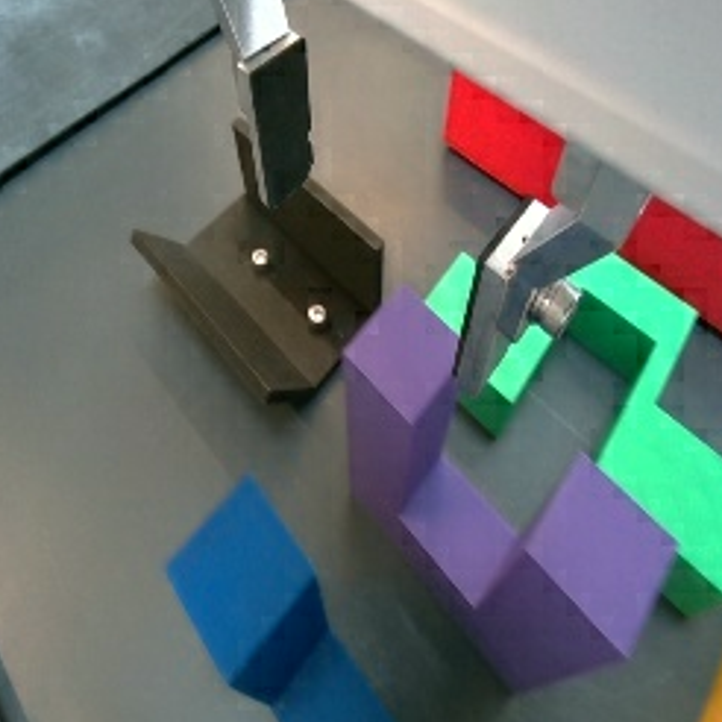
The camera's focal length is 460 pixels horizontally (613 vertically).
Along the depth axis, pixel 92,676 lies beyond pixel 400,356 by 2 inches.
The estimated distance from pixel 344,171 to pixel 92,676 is 11 inches.
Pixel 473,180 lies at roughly 13 inches from the camera.
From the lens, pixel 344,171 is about 13 inches away.
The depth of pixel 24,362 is 11 inches.
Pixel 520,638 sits 6 inches from the camera.
